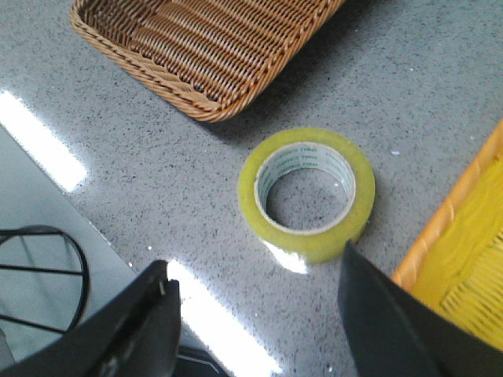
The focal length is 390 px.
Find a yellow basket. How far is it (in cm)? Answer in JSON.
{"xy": [451, 269], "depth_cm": 27.6}
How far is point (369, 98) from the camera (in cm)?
38.9
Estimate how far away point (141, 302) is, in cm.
8.7
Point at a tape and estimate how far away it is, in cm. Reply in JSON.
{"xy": [299, 148], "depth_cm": 33.6}
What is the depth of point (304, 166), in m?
0.369
